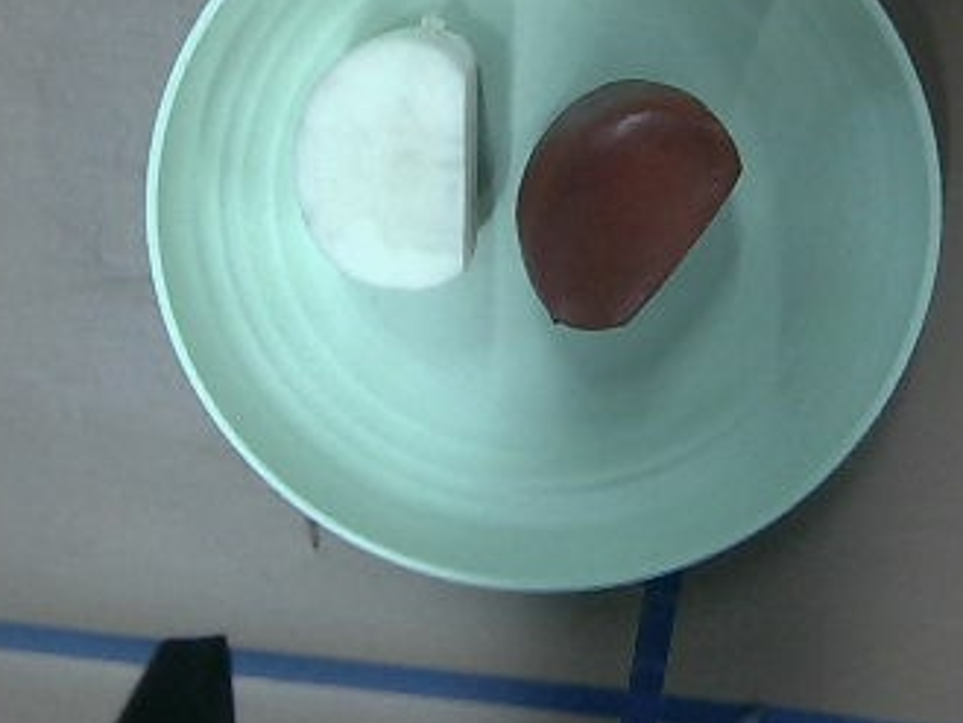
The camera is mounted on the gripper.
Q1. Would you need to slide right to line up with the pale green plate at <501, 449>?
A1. no

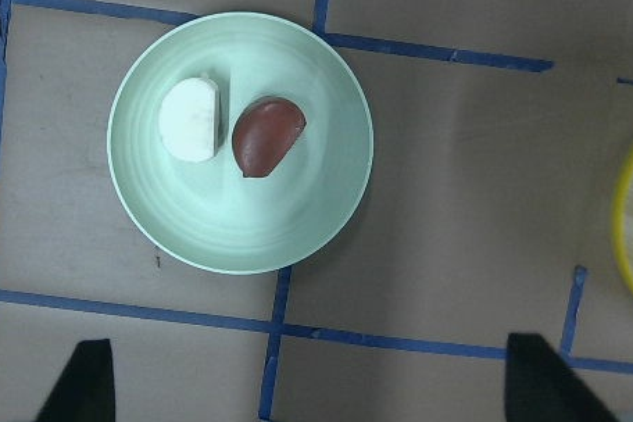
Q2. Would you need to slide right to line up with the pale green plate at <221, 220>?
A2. no

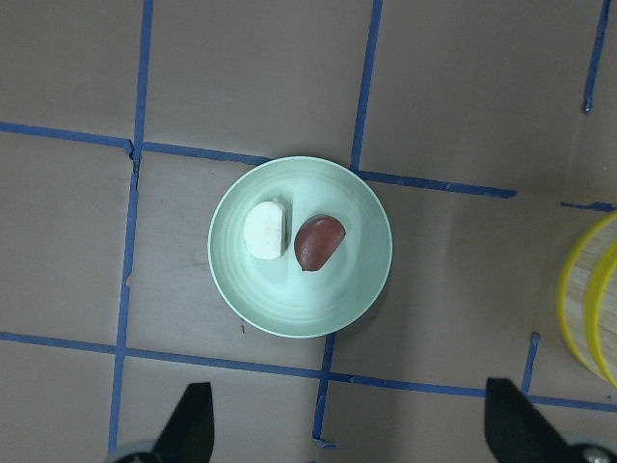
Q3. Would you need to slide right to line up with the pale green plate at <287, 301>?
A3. no

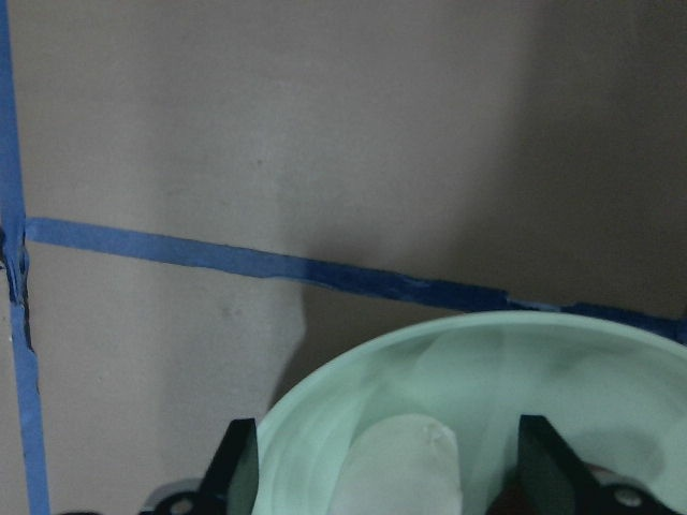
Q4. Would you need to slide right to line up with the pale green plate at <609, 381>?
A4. yes

